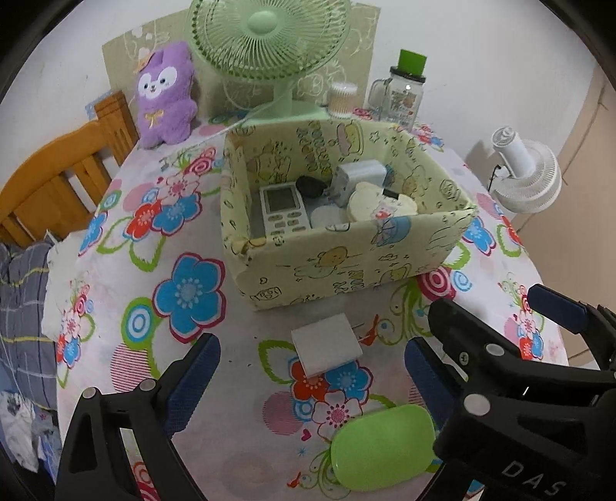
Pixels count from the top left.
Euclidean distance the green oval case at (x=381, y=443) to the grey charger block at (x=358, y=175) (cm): 25.6
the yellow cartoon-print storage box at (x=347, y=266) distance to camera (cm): 16.4
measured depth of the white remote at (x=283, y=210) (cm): 23.4
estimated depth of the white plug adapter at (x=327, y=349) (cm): 17.0
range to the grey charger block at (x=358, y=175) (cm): 23.5
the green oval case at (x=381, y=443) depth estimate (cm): 14.6
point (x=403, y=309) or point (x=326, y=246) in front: point (x=326, y=246)
